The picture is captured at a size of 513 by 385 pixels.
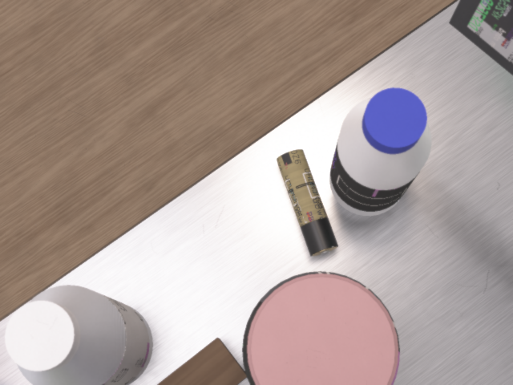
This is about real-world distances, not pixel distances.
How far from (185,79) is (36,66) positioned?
0.250 metres

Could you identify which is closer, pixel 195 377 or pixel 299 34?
pixel 195 377

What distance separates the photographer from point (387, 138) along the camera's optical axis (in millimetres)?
404

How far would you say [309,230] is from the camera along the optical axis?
513 mm

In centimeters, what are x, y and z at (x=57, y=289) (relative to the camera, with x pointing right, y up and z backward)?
(-9.7, -4.7, -41.1)

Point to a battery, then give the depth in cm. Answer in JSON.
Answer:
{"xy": [307, 202], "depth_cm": 51.5}

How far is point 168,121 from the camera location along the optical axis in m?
1.381

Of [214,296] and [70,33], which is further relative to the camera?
[70,33]

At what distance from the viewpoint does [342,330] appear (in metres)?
0.420

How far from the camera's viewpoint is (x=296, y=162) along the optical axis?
1.708ft

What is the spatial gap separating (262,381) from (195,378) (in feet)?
0.282

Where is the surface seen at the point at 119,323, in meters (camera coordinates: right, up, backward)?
(-0.067, -0.064, -0.414)

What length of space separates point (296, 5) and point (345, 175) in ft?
3.284

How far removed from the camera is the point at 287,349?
1.374 ft

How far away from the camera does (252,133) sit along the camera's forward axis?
1373mm

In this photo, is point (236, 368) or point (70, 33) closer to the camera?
point (236, 368)

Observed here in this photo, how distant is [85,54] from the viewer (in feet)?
4.619

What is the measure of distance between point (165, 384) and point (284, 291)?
0.370ft
